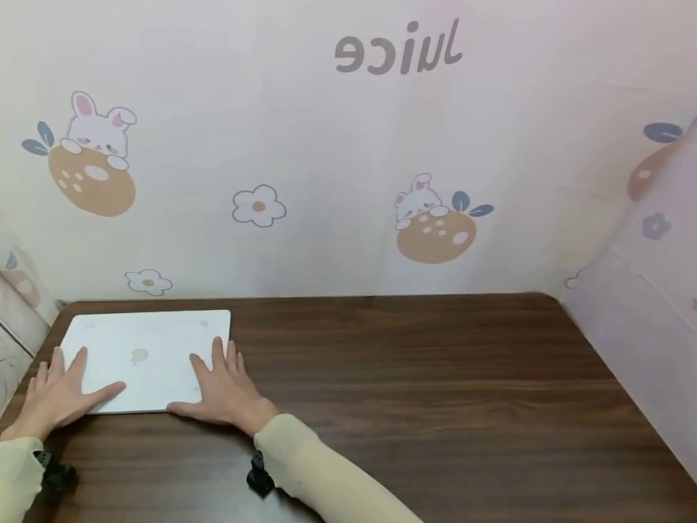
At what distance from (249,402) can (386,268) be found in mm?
371

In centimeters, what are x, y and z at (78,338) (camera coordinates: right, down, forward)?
(-48.8, 15.5, 60.9)

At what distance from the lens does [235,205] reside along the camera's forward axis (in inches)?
23.40

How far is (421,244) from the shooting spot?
0.71m

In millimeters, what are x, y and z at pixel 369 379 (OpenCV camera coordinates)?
(32, 217, 634)

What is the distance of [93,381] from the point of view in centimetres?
54.6

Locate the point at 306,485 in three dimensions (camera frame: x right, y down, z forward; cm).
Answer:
(-4.8, 28.1, 42.0)

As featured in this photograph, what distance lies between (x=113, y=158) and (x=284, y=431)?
1.517 feet

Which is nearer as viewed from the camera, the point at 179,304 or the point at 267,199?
the point at 267,199

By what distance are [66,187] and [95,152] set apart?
0.10 metres

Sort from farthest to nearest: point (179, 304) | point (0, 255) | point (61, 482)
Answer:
point (179, 304) > point (0, 255) > point (61, 482)

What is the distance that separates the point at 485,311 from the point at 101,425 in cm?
72.0

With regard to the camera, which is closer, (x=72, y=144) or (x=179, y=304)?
(x=72, y=144)

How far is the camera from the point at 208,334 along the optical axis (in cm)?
64.4

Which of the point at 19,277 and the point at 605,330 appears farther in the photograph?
the point at 605,330

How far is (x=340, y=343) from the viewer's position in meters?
0.69

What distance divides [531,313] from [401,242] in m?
0.31

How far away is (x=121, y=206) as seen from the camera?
1.755 ft

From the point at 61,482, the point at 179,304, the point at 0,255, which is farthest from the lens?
the point at 179,304

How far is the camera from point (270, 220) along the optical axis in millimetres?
614

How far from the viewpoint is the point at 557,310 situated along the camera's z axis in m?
0.82

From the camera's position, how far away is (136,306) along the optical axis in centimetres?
70.1

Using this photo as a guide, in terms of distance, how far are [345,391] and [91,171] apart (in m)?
0.54
